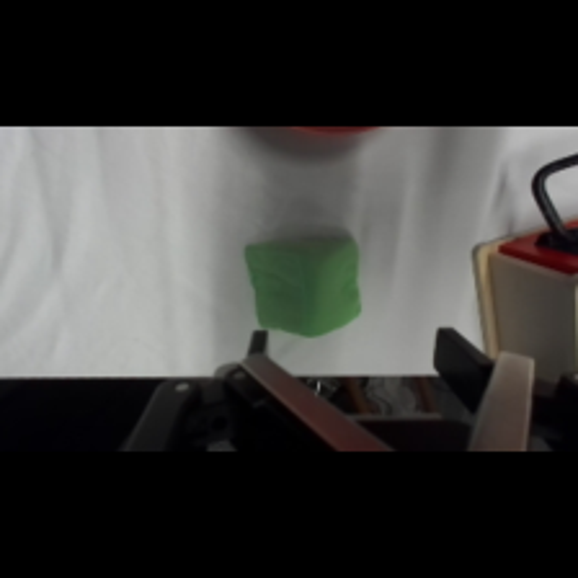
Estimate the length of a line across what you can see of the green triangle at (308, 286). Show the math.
Real size ≈ 9.4 cm
Edges: (254, 292), (357, 282)
Size in the image = √((357 − 254)² + (292 − 282)²) = 103 px
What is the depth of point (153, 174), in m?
0.260
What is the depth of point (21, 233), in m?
0.270
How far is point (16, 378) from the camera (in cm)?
31.2
